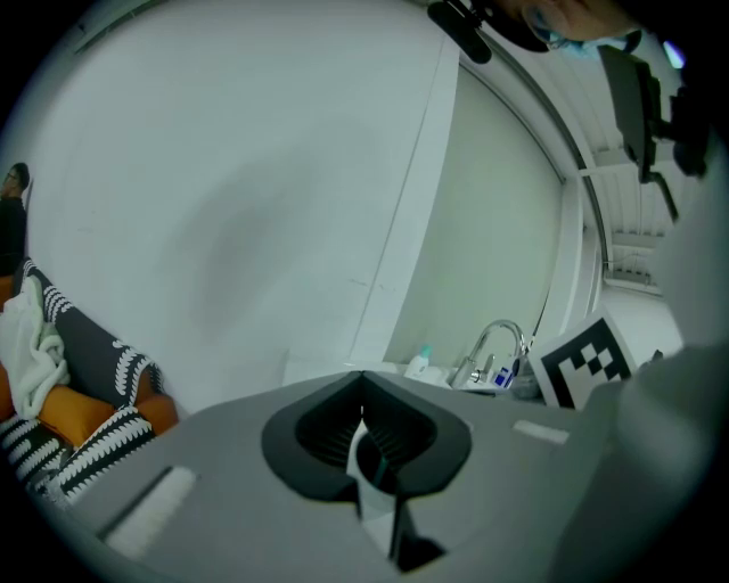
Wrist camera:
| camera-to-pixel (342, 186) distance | 34.5cm. |
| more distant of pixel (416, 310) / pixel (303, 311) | Pixel (416, 310). |
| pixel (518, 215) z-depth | 77.2cm. |
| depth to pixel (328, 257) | 36.5cm. |
